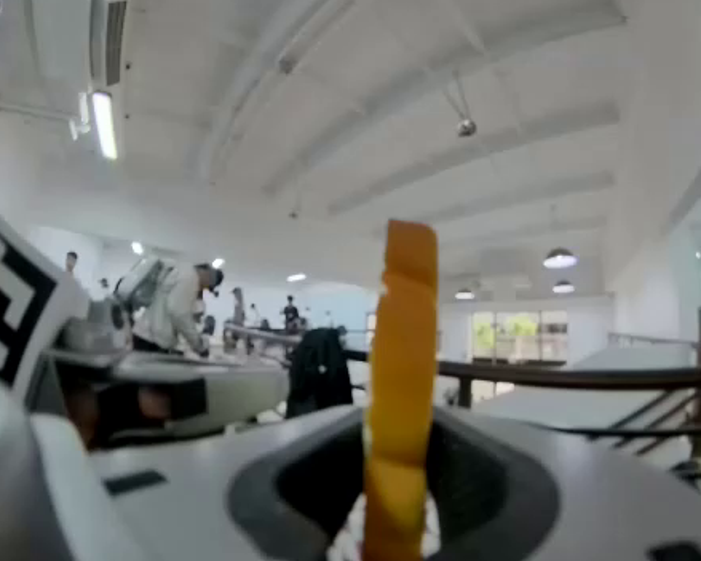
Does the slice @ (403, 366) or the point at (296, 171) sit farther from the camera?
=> point at (296, 171)
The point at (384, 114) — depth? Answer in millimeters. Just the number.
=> 2449
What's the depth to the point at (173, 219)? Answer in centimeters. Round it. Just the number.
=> 417
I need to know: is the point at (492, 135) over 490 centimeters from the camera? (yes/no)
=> no
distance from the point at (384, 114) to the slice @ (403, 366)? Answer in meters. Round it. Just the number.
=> 3.08
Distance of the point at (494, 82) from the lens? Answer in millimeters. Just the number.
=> 1876
